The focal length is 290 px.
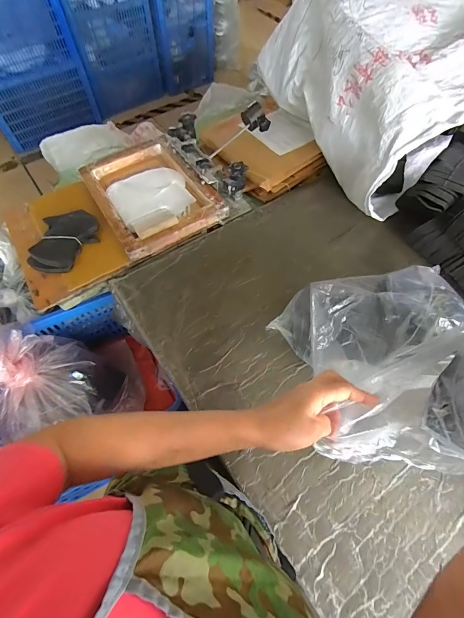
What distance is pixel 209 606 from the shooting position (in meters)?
0.182

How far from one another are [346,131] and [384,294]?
42.7 centimetres

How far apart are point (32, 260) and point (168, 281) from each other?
0.334m

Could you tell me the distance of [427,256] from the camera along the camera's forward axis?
71.9cm

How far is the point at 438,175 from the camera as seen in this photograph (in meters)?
0.630

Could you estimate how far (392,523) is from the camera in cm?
48.0

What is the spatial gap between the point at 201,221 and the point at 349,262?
0.379m

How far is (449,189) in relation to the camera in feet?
2.023

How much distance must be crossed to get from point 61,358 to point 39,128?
6.623ft

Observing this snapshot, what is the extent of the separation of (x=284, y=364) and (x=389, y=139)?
0.513m

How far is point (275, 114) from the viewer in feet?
2.997

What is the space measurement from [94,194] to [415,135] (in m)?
0.744

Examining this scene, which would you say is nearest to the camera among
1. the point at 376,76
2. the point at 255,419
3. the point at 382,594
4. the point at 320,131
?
the point at 255,419

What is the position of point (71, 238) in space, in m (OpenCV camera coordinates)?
(-0.385, -0.168, 0.704)

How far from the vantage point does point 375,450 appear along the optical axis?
386 millimetres

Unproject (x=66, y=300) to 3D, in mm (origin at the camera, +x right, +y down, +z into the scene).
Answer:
(-379, -18, 672)

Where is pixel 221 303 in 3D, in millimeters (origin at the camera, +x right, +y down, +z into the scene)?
(-23, -12, 657)

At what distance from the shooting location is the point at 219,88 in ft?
4.978

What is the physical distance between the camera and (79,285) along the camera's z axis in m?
0.676

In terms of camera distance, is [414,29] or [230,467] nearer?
[230,467]

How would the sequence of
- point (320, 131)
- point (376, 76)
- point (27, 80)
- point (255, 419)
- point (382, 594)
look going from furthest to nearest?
point (27, 80)
point (320, 131)
point (376, 76)
point (382, 594)
point (255, 419)

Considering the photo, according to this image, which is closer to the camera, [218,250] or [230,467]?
[230,467]

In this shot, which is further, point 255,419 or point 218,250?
point 218,250
